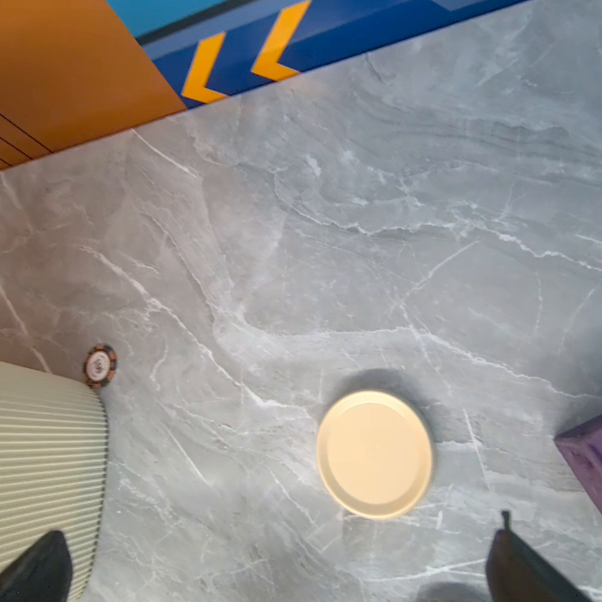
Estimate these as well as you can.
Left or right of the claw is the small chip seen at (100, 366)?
Left
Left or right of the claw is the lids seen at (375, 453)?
Right
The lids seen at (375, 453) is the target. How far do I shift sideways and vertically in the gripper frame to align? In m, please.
Right: 0.065 metres and down: 0.123 metres
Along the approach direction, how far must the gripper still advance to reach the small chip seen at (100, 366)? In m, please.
0.286 metres
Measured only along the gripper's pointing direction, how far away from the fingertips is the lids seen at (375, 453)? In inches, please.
6.2 inches
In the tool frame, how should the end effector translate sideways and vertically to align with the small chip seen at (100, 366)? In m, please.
Left: 0.179 metres and down: 0.140 metres
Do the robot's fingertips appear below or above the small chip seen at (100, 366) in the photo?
Below
